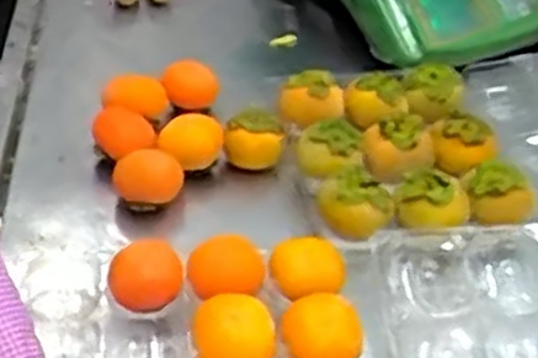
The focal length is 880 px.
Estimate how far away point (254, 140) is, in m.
0.688
